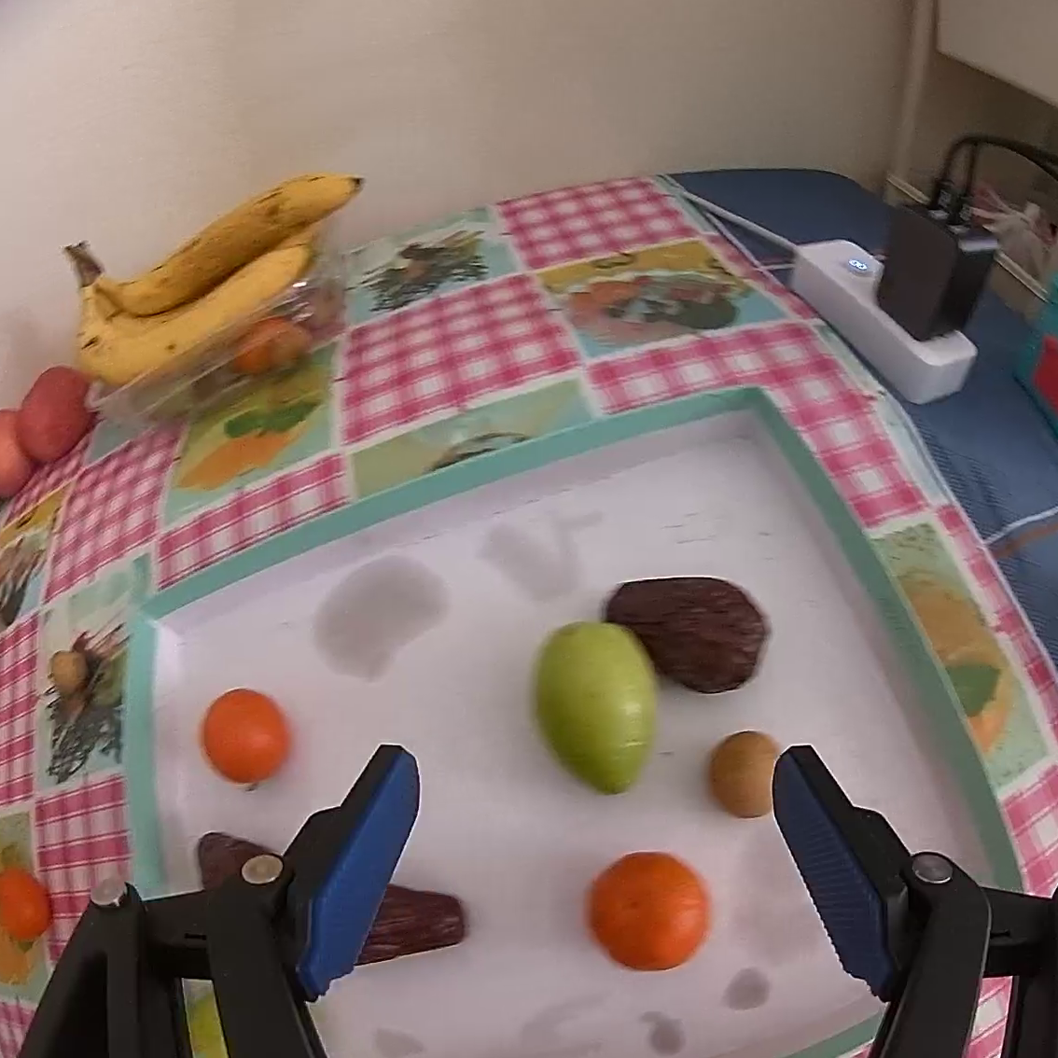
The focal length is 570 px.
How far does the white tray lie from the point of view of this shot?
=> Approx. 14.5 cm
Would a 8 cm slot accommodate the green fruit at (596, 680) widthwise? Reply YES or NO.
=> YES
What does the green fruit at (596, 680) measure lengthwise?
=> Approx. 4.9 cm
